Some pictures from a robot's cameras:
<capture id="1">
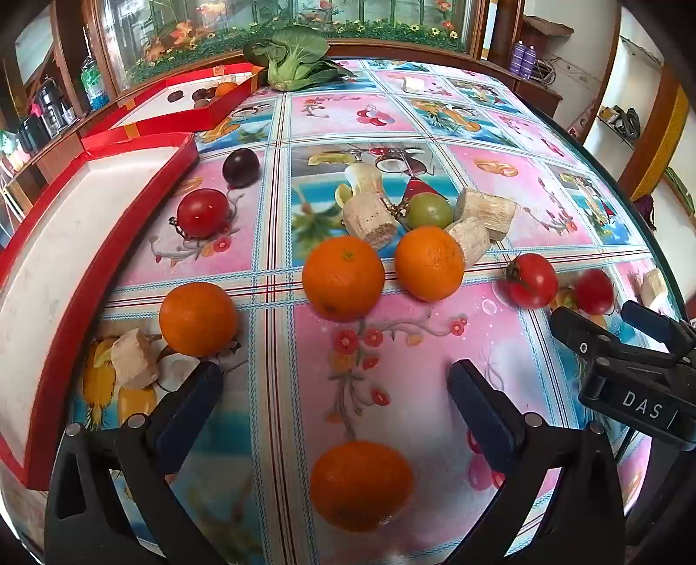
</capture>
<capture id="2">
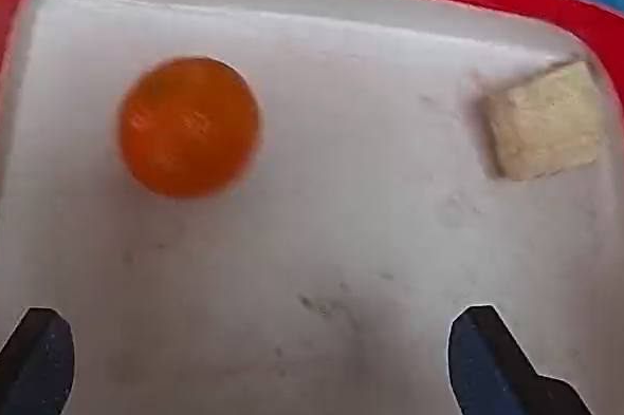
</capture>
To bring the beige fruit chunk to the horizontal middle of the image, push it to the left.
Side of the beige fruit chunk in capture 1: left.
